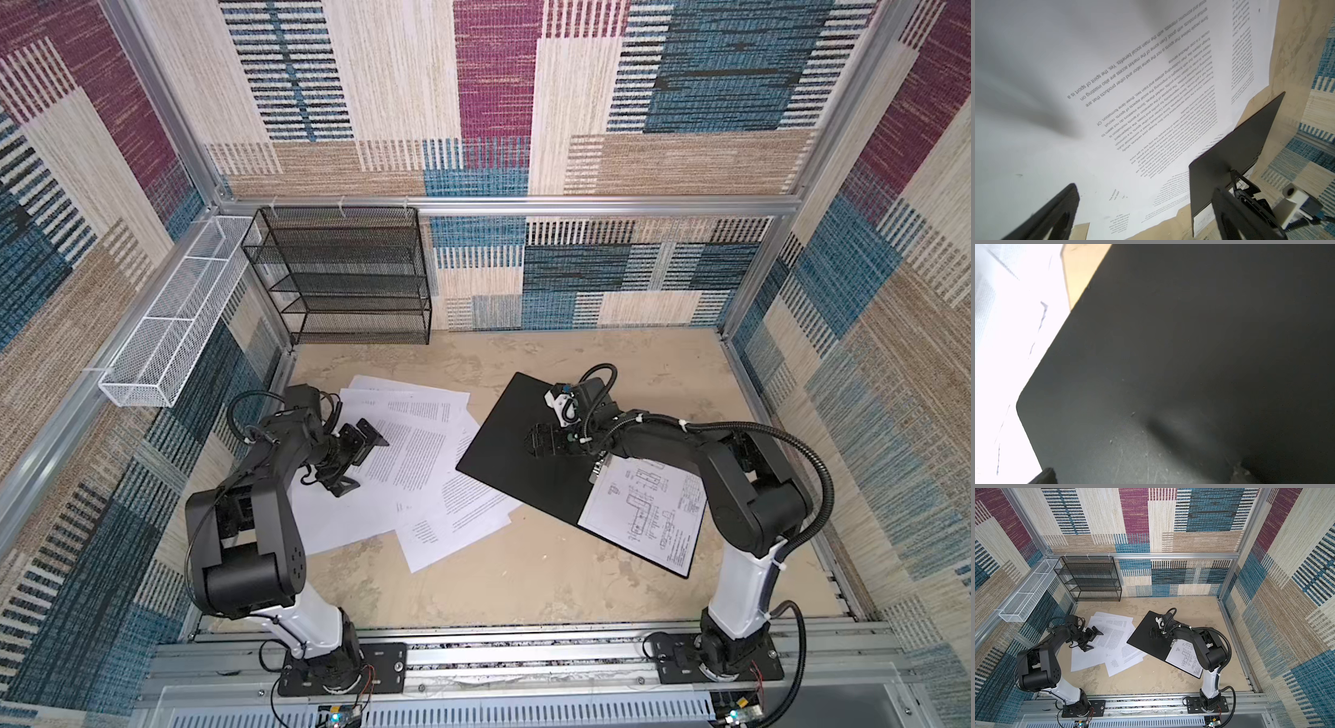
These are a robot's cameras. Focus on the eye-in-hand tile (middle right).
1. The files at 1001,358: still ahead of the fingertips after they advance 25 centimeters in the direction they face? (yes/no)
no
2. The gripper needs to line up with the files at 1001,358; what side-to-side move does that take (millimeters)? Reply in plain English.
To line the gripper up with the files at 1001,358, it needs to move 182 millimeters left.
